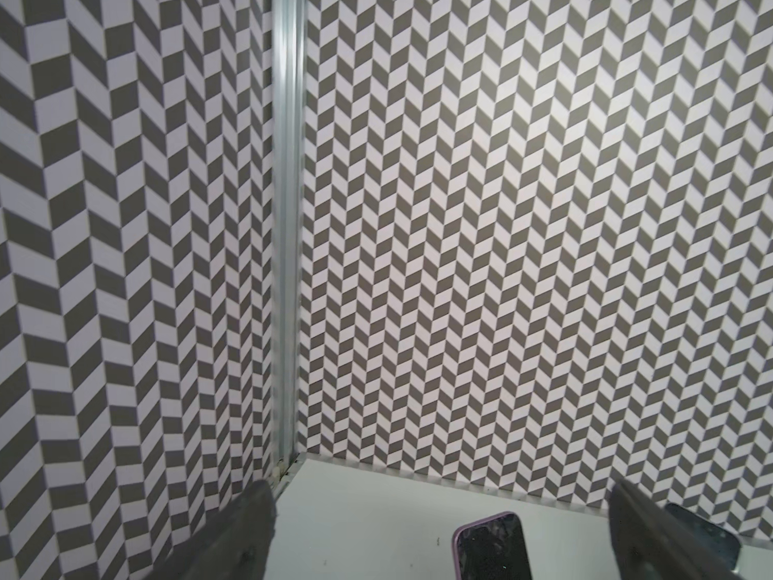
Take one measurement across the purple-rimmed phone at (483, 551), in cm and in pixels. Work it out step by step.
Physical size ~ 6.5 cm
Opposite edges: (454, 556), (525, 544)
Size in the image = sqrt((525 - 454)**2 + (556 - 544)**2) = 72 px
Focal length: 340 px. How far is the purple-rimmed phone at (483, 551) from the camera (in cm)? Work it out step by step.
Distance from the camera = focal length * physical size / size in the image = 340 * 6.5 / 72 = 30.7 cm
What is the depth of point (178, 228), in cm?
33.0
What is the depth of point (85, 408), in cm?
26.2
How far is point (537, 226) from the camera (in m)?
0.487
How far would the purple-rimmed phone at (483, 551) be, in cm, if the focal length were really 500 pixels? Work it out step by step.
Distance from the camera = focal length * physical size / size in the image = 500 * 6.5 / 72 = 45.1 cm
